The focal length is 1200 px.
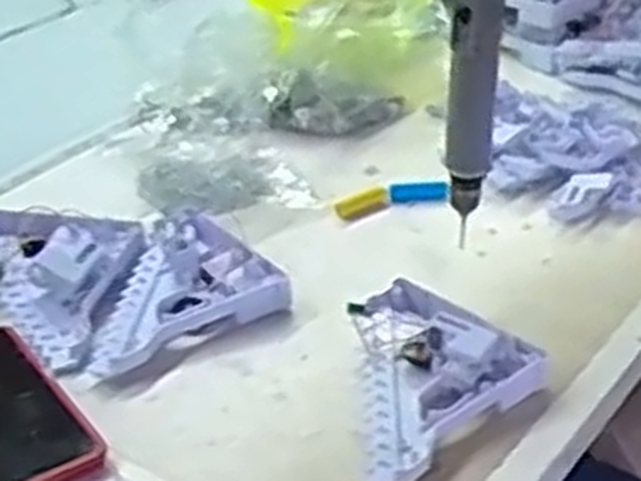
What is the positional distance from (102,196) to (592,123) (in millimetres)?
439

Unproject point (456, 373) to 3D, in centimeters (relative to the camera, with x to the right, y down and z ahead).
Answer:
(8.8, 8.5, 77.4)

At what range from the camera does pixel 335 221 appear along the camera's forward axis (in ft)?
3.208

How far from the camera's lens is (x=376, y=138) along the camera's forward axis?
1.123m

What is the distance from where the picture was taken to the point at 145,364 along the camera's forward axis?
803 mm

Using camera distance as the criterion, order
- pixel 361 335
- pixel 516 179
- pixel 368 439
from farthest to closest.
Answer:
pixel 516 179
pixel 361 335
pixel 368 439

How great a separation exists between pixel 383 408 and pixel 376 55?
0.463 m

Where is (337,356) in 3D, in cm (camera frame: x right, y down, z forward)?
(1.2, 7.8, 81.3)

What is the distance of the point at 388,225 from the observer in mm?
977

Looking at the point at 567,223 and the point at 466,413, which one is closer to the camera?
the point at 466,413

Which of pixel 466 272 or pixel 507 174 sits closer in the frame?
pixel 466 272

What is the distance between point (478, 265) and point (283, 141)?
241 millimetres

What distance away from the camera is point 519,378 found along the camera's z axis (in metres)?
0.780

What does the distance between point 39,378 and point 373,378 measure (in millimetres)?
215

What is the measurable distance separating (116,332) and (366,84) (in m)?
0.414

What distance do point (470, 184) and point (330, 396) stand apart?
0.190 meters

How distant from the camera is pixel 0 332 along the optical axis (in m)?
0.814

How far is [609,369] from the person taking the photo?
2.703ft

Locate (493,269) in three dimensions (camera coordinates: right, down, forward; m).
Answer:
(0.136, 0.023, 0.940)

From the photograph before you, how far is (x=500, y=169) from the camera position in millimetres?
1026

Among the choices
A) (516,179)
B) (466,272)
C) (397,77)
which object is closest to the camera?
(466,272)

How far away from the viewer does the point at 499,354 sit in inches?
30.77

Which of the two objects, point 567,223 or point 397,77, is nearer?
point 567,223
